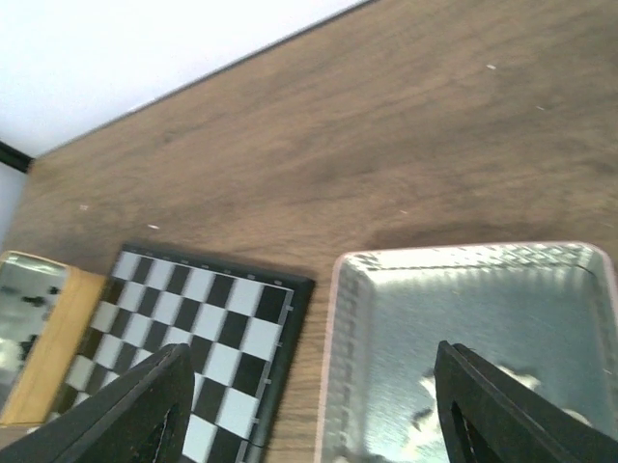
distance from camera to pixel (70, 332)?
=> 43.7 cm
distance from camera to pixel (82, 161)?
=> 65.0 cm
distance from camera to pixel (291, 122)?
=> 44.9 cm
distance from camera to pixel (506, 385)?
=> 7.0 cm
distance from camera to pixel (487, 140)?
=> 32.7 cm
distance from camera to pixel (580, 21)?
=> 33.0 cm
